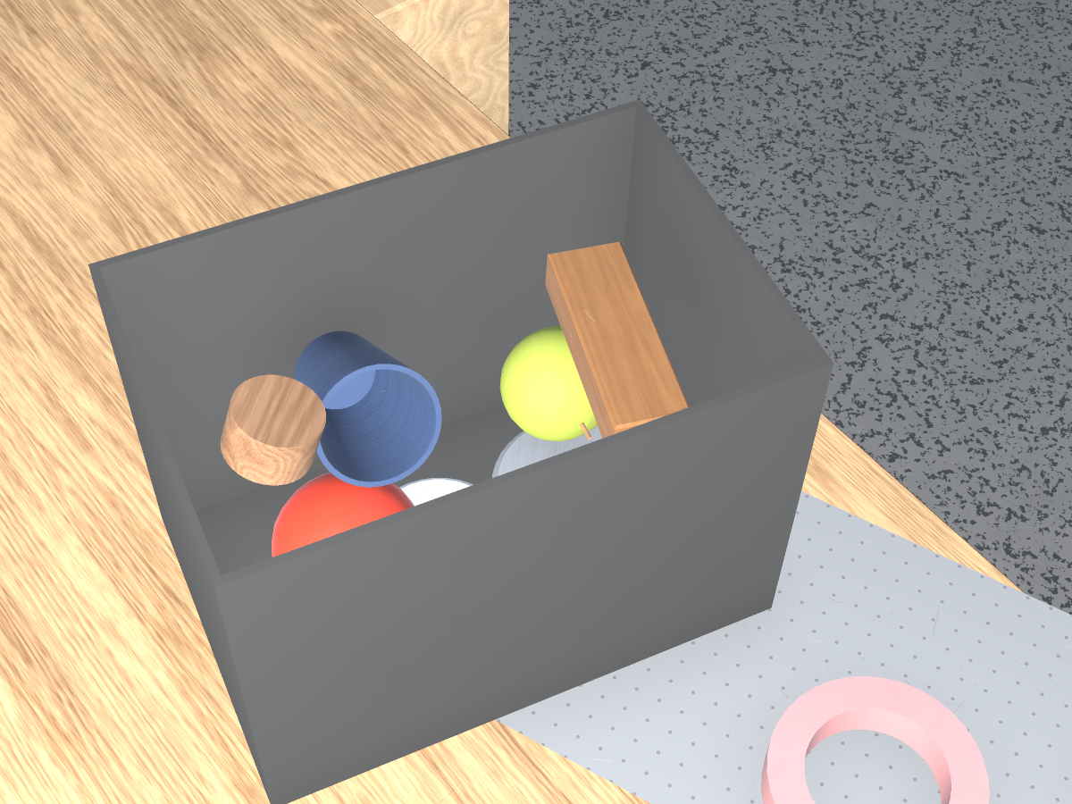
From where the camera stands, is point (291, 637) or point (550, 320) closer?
point (291, 637)

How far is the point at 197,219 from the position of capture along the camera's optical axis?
111.2 centimetres

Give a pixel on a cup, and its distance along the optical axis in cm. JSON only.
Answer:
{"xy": [369, 410], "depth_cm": 89.4}

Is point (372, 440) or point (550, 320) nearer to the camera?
point (372, 440)

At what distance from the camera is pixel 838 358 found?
194.4 cm

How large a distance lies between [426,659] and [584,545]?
0.322ft

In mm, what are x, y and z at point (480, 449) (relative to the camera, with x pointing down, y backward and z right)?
(29, -990, -34)

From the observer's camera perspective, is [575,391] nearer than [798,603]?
Yes

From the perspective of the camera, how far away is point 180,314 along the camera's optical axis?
832 millimetres

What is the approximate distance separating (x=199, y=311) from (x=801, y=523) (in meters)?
0.375

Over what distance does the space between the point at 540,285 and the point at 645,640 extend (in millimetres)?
213

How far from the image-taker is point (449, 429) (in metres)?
1.000

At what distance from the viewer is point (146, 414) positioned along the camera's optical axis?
0.730m

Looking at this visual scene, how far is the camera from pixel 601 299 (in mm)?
844

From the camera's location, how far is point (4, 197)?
3.680 feet

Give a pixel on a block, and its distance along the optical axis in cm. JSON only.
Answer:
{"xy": [612, 338], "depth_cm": 82.8}

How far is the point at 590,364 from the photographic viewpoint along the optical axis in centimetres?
81.8

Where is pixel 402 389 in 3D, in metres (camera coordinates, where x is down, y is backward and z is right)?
(-0.007, -0.872, -0.072)

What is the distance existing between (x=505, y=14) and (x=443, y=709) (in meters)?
1.157
